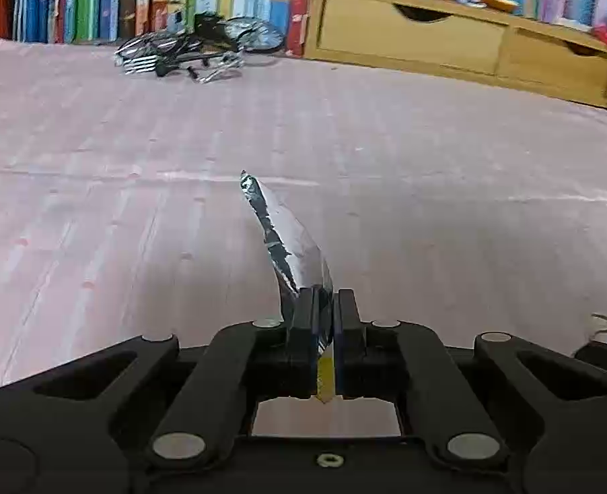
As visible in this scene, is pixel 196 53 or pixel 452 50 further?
pixel 452 50

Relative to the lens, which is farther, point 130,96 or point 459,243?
point 130,96

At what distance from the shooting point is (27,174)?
0.918 ft

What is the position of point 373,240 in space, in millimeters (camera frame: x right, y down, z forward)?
(38, -4, 278)

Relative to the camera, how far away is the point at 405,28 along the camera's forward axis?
544mm

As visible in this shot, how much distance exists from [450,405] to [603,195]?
14.51 inches

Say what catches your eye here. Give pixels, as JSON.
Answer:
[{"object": "thin wrapper", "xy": [288, 246]}]

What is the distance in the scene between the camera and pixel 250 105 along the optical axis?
40.9 cm

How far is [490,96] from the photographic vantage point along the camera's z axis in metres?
0.519

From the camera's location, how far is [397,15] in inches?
21.09

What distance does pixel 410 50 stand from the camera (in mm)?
558

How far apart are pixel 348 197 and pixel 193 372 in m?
0.237

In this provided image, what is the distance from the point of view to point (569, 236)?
30.4 cm

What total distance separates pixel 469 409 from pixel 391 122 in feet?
1.233

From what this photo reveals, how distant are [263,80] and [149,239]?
0.268 metres

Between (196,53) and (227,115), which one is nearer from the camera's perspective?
(227,115)

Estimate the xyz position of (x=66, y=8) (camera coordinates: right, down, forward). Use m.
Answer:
(-0.284, -0.269, 0.497)

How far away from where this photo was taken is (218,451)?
0.208ft
